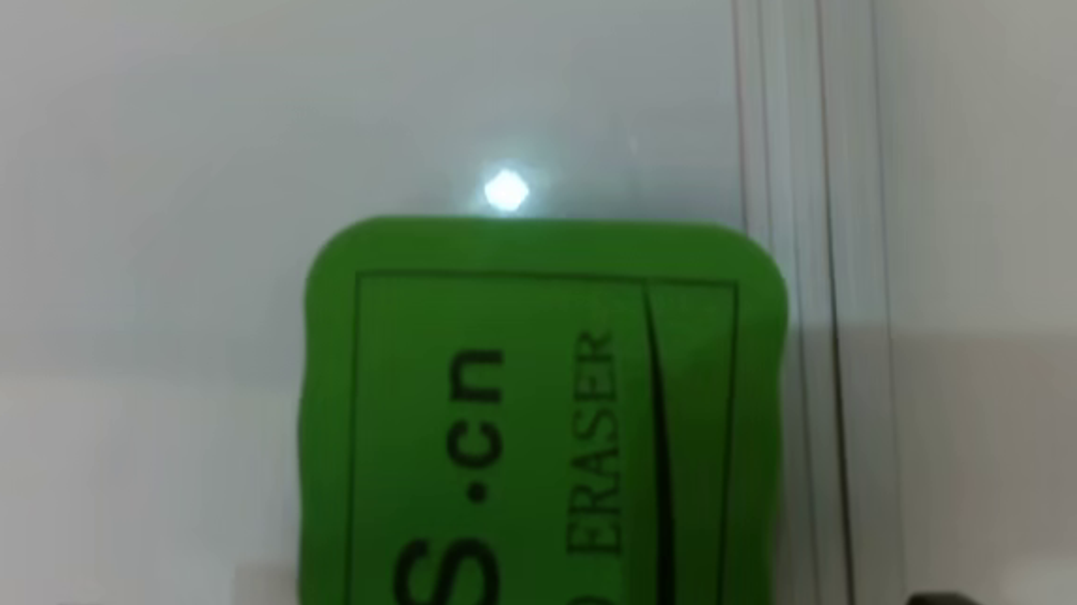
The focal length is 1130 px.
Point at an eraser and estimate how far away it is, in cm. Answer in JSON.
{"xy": [532, 540], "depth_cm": 14.8}
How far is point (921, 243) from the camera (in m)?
0.163
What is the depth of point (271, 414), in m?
0.177
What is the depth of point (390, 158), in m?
0.171
